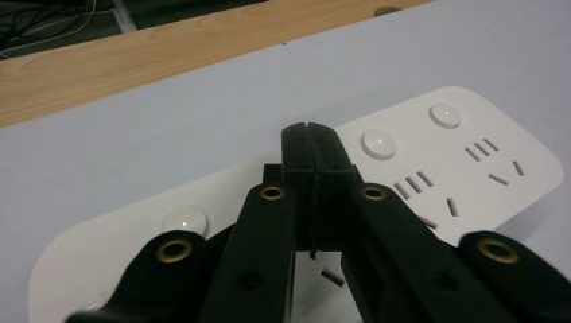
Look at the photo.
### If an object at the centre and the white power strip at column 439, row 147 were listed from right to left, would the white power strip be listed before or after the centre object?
Before

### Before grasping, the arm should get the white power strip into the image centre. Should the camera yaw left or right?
Right

